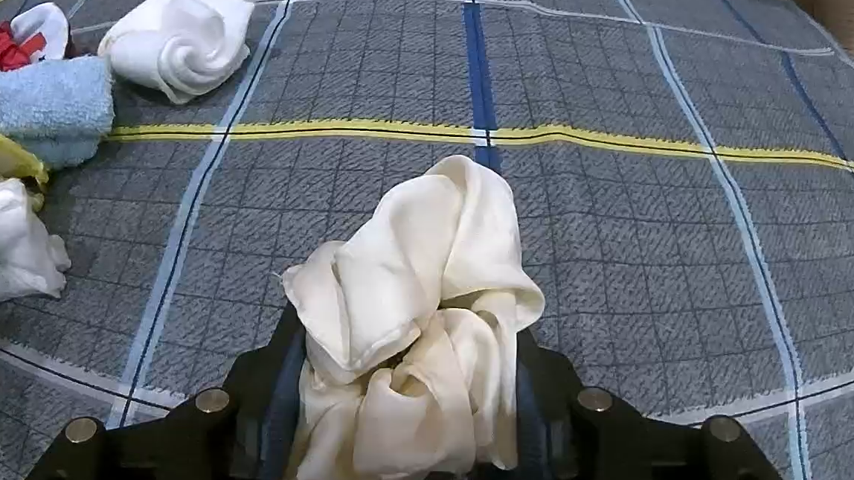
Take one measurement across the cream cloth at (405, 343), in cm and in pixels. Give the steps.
Physical size: about 4.4 cm
Edges: (306, 340), (515, 347)
Size in the image = sqrt((515 - 306)^2 + (347 - 340)^2) = 209 px
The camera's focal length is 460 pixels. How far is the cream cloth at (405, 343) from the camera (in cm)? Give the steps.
Distance = focal length * physical size / size in the image = 460 * 4.4 / 209 = 9.7 cm
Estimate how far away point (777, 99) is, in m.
0.187
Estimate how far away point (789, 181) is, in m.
0.152
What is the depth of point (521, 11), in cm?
23.0
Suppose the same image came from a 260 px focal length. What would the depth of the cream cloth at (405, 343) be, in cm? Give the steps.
Distance = focal length * physical size / size in the image = 260 * 4.4 / 209 = 5.5 cm
